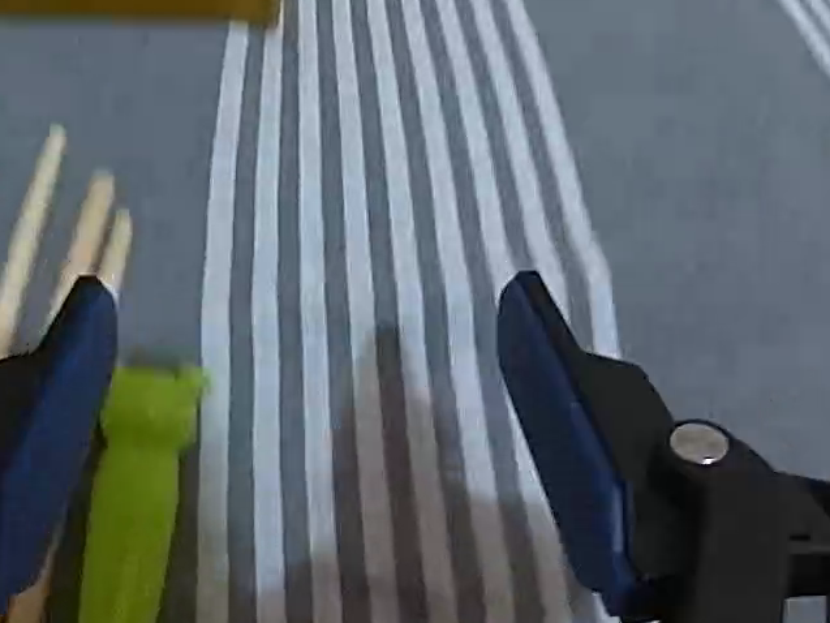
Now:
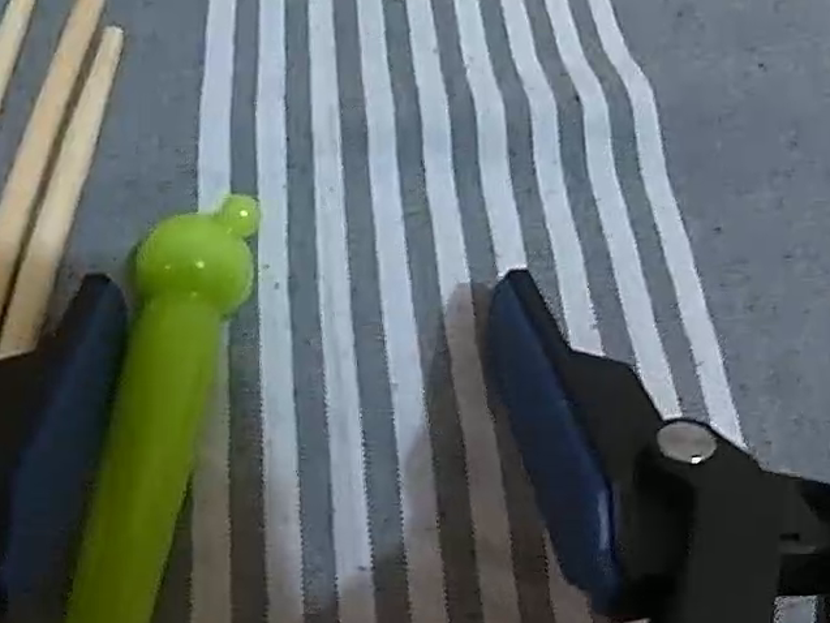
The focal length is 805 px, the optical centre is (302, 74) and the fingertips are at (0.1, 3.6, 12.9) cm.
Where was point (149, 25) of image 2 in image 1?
[156, 210]
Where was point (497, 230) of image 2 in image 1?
[464, 422]
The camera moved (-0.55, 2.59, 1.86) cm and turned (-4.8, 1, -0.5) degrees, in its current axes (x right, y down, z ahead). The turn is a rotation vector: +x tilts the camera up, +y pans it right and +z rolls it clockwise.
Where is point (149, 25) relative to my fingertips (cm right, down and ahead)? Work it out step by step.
In image 1: (156, 210)
Lens distortion: small
Without the rotation = (156, 210) rotated by (4.8, -1, 0.5) degrees = (142, 140)
Shift in y = 140 - 25 = 115 px
Pixels from centre = 140 - 74 = 66 px
Depth = (focal length · move down - pixels from centre · move ahead) / shift = (805 · 2.59 - 66 · 1.86) / 115 = (2084.95 - 122.76) / 115 = 1962.19 / 115 = 17.1 cm
Right of the camera = (x - centre x) · depth / focal length = (149 - 302) · 17.1 / 805 = -3.3 cm
Down from the camera = (y - centre y) · depth / focal length = (25 - 74) · 17.1 / 805 = -1.0 cm
Offset = (right, down, depth) - fingertips = (-3.3, -1.0, 17.1) - (0.1, 3.6, 12.9) = (-3.4, -4.6, 4.2) cm
Would the fingertips close on that exact spot? no
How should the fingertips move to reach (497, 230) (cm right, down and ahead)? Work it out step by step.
In image 1: (464, 422)
Lens distortion: too large to triangulate
Depth ≈ 13.5 cm
Right of the camera ≈ 3.4 cm
Down from the camera ≈ 2.7 cm
Offset = (right, down, depth) - fingertips = (3.4, 2.7, 13.5) - (0.1, 3.6, 12.9) = (3.3, -0.9, 0.6) cm
Would the fingertips close on that exact spot? maybe
